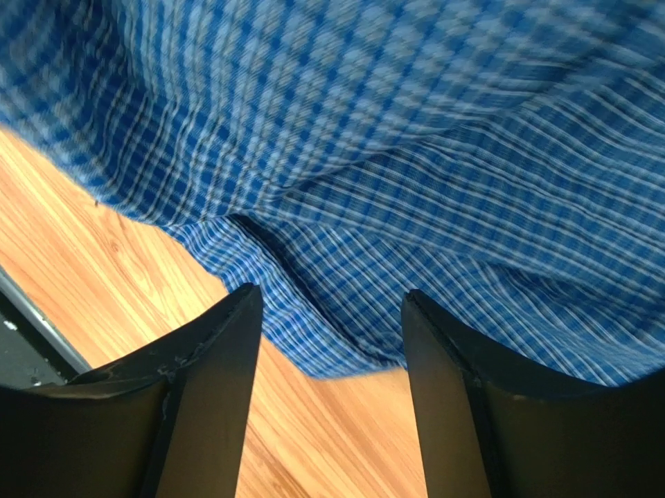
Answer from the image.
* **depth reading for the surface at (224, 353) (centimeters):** 10.2
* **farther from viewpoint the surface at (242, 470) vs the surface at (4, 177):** surface at (242, 470)
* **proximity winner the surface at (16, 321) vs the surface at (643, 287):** surface at (643, 287)
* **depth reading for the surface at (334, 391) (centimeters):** 23.8
